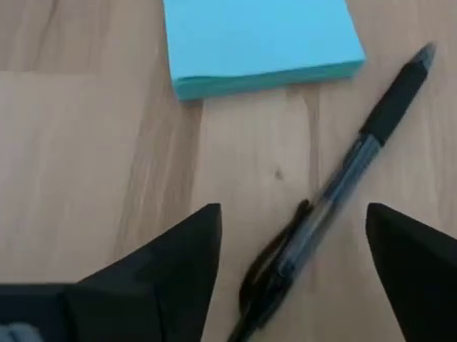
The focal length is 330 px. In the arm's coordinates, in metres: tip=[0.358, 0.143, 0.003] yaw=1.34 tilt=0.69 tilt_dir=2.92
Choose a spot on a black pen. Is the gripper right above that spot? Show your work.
Black pen: at (347, 167)
Where the gripper would land: (290, 221)
Gap right in the picture ~ 0.021 m
Gap up in the picture ~ 0.019 m
Picture right, in the arm's axes = (cos(yaw), sin(yaw)) = (cos(1.34), sin(1.34)) = (0.229, 0.973)
Picture up, in the arm's axes = (-sin(yaw), cos(yaw)) = (-0.973, 0.229)
Move = gap right * picture right + gap up * picture up = 0.021 * (0.229, 0.973) + 0.019 * (-0.973, 0.229) = (-0.014, 0.025) m
Target = tip + move = (0.358, 0.143) + (-0.014, 0.025) = (0.344, 0.168) m
Length of the move = sqrt((-0.014)**2 + 0.025**2) = 0.029 m
Lined up (within 0.02 m)? 0.029 >= 0.02, so no
